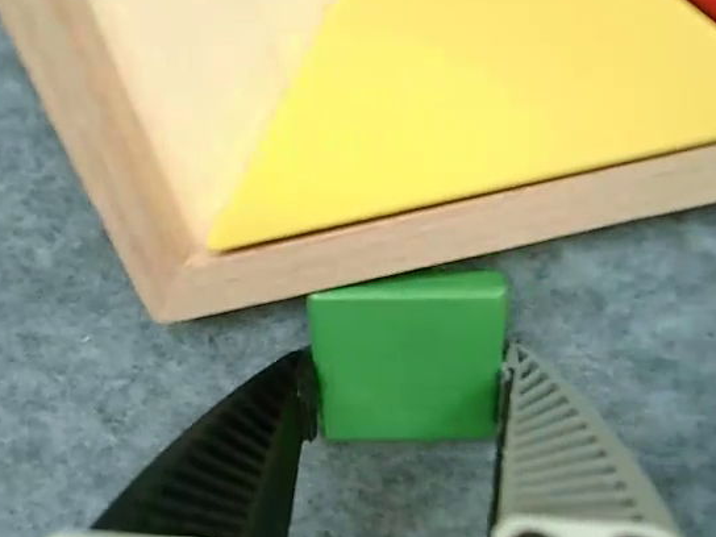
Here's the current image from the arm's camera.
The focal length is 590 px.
The spot at column 269, row 188 sits 98 millimetres from the camera.
From the viewpoint of this photo, the square wooden tray at column 373, row 246 is 101 millimetres away.
Looking at the spot at column 525, row 152 and the spot at column 284, row 316, what sits nearer the lens is the spot at column 525, row 152.
In camera coordinates, the spot at column 180, row 499 has a depth of 85 millimetres.
The spot at column 600, row 510 has a depth from the camera of 78 millimetres.
The distance between the lens and the spot at column 594, row 229 is 105 millimetres.
A straight line from the square wooden tray at column 373, row 246 to the spot at column 136, row 67 would be 46 millimetres long.
